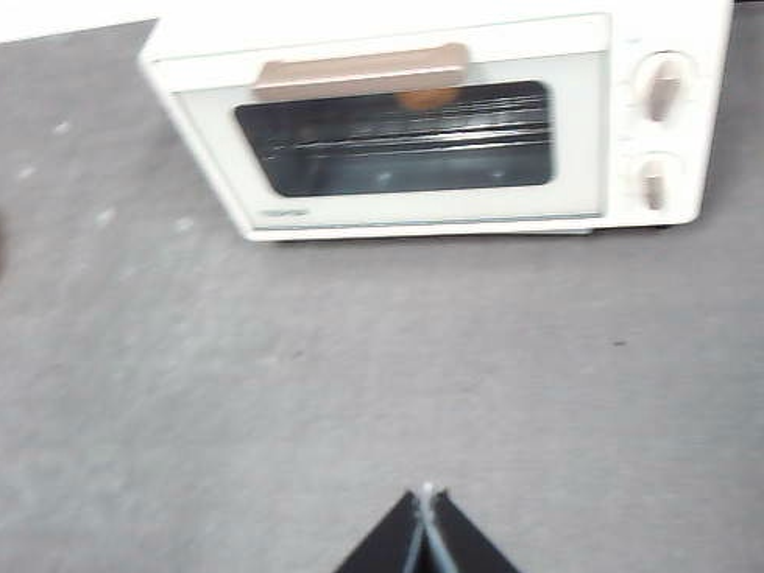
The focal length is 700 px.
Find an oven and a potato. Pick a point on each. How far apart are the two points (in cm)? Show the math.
Oven: at (590, 109), depth ≈ 45.1 cm
Potato: at (421, 101), depth ≈ 46.6 cm
Offset across the image ≈ 10.8 cm
Depth offset = 46.6 - 45.1 = 1.5 cm
Total distance = √(offset across the image² + depth offset²) = √(10.8² + 1.5²) = 10.9 cm
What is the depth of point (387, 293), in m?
0.578
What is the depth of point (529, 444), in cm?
48.3
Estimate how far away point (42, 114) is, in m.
0.811
